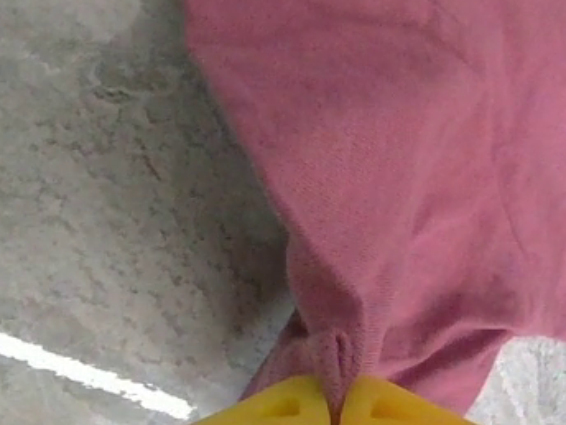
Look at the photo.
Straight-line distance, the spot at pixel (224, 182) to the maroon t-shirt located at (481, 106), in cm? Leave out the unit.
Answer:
8.0
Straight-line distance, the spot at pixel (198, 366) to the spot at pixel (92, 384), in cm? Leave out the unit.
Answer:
2.6
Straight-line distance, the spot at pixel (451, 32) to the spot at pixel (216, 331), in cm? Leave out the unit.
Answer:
9.9
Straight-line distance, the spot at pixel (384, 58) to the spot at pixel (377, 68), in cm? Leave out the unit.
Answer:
0.4
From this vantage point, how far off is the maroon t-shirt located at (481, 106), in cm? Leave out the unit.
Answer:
18.1
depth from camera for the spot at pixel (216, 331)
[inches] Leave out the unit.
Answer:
6.4
